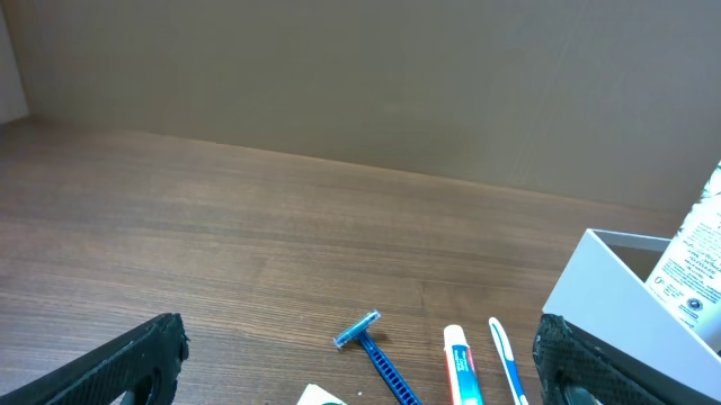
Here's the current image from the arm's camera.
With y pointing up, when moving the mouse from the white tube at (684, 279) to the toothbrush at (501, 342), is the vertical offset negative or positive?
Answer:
Negative
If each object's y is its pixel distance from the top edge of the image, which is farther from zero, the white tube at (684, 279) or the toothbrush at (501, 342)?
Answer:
The toothbrush
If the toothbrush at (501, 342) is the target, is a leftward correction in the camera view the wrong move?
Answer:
Yes
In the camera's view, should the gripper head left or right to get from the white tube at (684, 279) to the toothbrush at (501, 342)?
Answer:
Left
